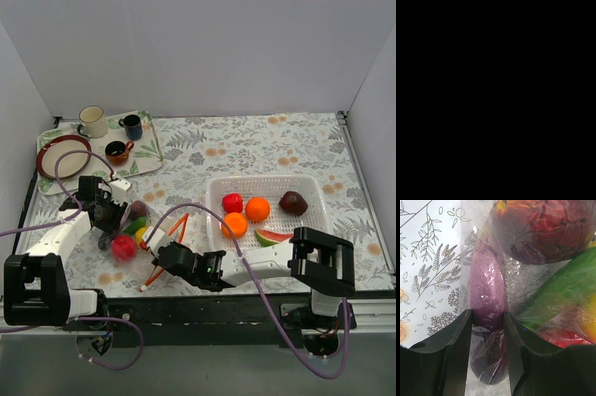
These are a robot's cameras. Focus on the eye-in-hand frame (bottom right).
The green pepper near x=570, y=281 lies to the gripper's right.
